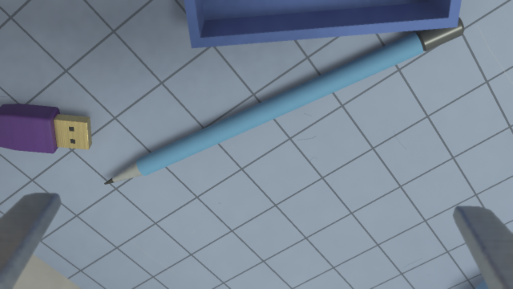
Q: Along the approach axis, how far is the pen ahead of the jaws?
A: 7.4 cm
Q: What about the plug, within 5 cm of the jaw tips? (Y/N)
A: N
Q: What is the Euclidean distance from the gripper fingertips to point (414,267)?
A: 15.4 cm
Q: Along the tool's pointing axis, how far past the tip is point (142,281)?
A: 7.9 cm
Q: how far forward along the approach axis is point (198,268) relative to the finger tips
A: 8.0 cm
